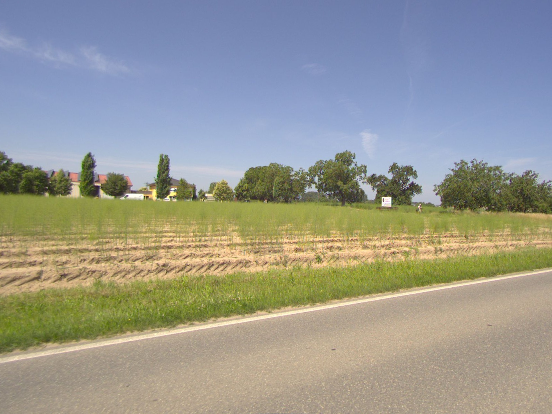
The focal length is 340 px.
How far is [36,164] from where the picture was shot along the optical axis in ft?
246

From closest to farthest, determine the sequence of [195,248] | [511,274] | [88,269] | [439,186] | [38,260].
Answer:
[88,269]
[511,274]
[38,260]
[195,248]
[439,186]

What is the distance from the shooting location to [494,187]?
5229 cm

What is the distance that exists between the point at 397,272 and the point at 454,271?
1669mm

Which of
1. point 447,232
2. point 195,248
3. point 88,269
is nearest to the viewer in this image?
point 88,269

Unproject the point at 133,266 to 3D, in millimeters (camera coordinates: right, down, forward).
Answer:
(-3348, 1346, 8025)

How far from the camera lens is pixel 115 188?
263 feet

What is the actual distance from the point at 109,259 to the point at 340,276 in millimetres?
6495

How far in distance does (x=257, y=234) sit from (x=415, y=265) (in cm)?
537

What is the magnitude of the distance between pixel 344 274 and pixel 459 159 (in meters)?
52.7

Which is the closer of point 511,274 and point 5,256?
point 511,274

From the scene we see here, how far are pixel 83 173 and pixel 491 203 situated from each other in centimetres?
8150

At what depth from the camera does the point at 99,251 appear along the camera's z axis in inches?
384

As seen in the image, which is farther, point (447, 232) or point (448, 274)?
point (447, 232)

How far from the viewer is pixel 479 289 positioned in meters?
6.48

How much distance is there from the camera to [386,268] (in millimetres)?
8097

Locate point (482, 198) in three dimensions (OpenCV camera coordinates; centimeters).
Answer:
(3070, -126, 5021)

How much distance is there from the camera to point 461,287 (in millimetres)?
6654

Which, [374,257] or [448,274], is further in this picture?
[374,257]

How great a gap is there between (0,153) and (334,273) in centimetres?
8713

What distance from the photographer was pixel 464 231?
714 inches

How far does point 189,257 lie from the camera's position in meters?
8.92

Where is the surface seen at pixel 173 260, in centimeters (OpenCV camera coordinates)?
(-258, 129, 852)
